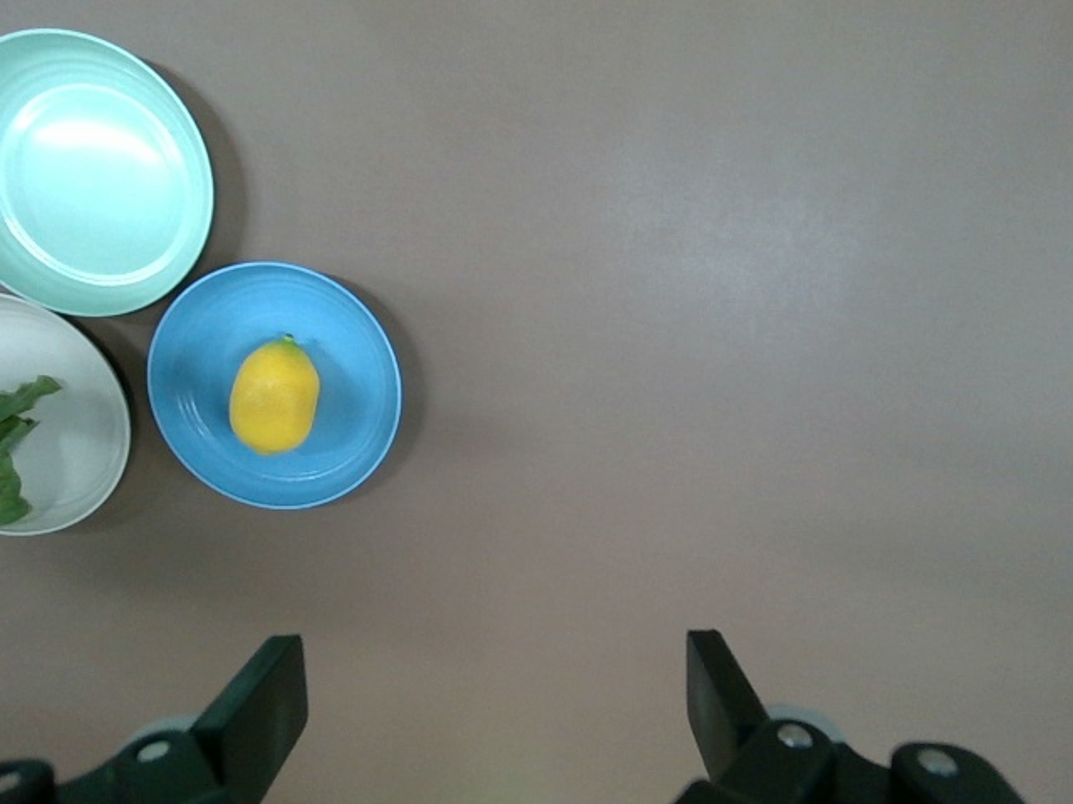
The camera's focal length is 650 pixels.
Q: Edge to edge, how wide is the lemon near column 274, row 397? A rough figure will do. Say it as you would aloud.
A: Sixty-one millimetres.
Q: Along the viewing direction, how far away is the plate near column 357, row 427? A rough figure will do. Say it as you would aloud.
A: Five hundred twenty-seven millimetres.
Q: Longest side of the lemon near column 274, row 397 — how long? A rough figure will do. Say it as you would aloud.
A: Eighty-six millimetres.
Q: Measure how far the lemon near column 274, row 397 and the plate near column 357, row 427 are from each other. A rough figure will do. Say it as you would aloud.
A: Seventy-seven millimetres.
